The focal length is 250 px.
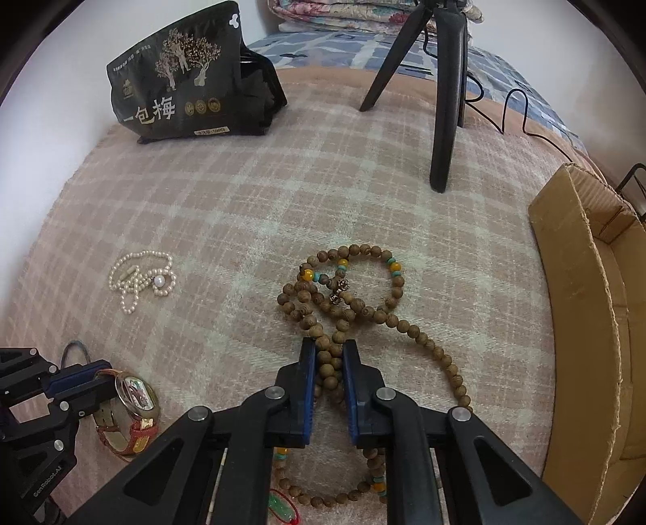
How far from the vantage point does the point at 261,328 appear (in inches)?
5.18

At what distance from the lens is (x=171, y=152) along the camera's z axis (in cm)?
21.3

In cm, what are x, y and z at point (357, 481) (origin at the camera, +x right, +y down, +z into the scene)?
(1.6, 10.2, 9.5)

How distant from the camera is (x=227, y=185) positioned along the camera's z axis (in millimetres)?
179

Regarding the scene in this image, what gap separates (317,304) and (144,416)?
0.126 metres

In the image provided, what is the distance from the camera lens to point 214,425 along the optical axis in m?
0.063

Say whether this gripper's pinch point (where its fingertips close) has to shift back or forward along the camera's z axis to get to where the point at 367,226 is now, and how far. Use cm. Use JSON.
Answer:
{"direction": "forward", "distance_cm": 2.5}

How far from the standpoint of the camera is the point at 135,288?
0.144 metres

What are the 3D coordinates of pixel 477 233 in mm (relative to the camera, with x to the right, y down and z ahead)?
(108, -34, 150)

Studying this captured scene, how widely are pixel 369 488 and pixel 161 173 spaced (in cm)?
30.7

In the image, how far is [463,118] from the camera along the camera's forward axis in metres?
0.206

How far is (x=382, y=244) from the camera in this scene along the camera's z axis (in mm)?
149

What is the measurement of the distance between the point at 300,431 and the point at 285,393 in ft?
0.052

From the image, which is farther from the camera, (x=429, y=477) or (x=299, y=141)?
(x=299, y=141)

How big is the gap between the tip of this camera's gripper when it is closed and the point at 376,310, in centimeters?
3.4

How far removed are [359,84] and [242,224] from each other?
257mm

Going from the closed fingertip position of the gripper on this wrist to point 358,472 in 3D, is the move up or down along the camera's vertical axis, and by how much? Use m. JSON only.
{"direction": "down", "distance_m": 0.060}

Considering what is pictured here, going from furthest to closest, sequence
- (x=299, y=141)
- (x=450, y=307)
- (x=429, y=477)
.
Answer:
(x=299, y=141) > (x=450, y=307) > (x=429, y=477)

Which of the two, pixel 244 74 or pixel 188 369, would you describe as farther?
pixel 244 74

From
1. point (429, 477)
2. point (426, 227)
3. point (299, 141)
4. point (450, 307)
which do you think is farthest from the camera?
point (299, 141)

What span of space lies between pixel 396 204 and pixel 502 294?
94mm

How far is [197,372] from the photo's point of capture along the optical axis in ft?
0.401

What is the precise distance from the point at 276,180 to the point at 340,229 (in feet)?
0.222

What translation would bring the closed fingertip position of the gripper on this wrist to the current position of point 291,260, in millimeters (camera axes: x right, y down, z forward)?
(-21, -49, 18)

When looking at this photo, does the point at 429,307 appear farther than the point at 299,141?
No

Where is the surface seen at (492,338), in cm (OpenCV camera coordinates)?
(9.9, 3.4, 12.0)

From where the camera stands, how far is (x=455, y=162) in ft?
0.599
